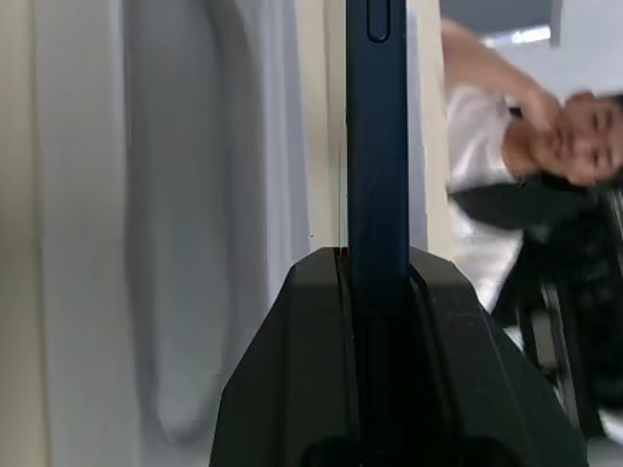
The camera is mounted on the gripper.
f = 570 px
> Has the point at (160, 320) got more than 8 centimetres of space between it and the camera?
yes
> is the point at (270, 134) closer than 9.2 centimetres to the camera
no
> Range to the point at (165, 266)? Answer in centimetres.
approx. 13.8 centimetres
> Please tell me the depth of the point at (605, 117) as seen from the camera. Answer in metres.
approx. 0.972 metres
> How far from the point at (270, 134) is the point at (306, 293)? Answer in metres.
approx. 0.126 metres
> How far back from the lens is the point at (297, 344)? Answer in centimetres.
approx. 6.7 centimetres
